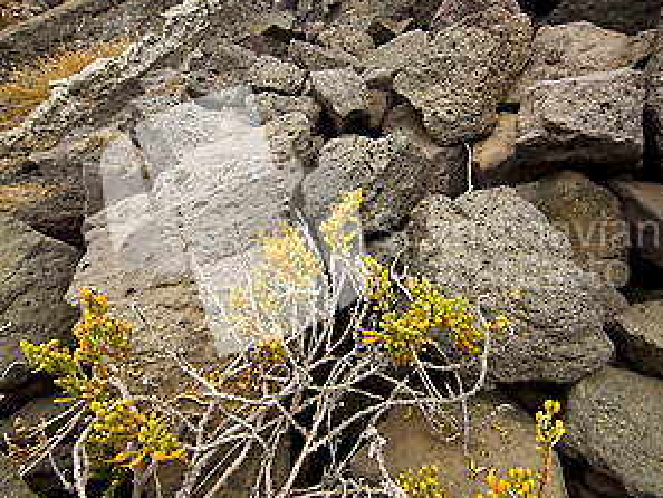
Compute the depth of the large grey boulder @ 188,219 in camera coordinates. Report lengths in cm. No need to be exact. Just the number.
104
Is the surface at 32,289 set back farther from the camera than the porous volcanic stone @ 514,282?
yes
Assess if the surface at 652,396 is at a larger distance from the camera than the surface at 175,273.
no
